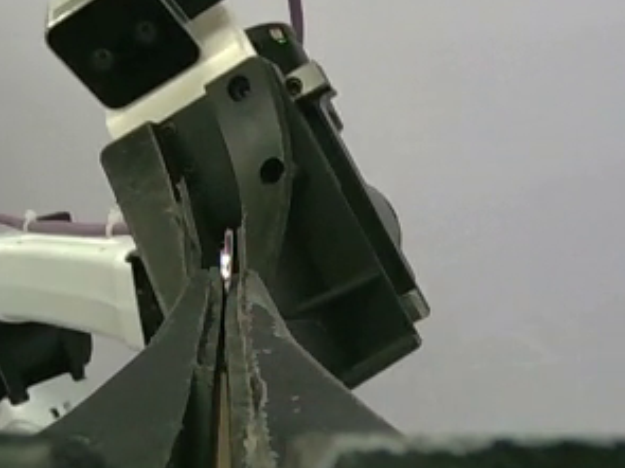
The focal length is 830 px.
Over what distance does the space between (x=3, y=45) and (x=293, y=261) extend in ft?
2.001

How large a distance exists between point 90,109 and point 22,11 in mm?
111

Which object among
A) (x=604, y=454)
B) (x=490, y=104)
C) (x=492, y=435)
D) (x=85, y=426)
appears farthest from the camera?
(x=492, y=435)

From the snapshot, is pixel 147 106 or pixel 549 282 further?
pixel 549 282

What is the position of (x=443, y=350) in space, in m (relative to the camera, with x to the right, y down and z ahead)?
(0.125, 0.112, 0.828)

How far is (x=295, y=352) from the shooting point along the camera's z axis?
10.6cm

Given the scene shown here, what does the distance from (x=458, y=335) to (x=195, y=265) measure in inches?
24.42

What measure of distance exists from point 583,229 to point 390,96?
8.75 inches

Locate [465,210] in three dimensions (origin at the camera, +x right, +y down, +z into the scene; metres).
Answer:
(0.142, -0.023, 0.802)

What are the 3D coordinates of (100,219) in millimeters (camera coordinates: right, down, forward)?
(-204, -14, 785)

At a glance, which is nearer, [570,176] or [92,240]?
[92,240]

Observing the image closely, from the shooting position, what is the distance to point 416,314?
0.258 metres

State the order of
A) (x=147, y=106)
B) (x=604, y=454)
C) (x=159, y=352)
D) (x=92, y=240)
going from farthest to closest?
(x=92, y=240)
(x=147, y=106)
(x=159, y=352)
(x=604, y=454)

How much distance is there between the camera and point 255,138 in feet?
0.789

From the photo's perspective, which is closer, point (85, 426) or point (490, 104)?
point (85, 426)

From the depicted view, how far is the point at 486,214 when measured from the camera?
2.634 ft

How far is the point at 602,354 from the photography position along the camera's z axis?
2.736ft

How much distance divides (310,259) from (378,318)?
0.026 meters

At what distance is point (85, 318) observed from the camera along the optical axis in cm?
44.5

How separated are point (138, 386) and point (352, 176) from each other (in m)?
0.177

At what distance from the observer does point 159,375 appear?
0.315ft

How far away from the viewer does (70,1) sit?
269 millimetres

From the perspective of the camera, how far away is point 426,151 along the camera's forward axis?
31.07 inches
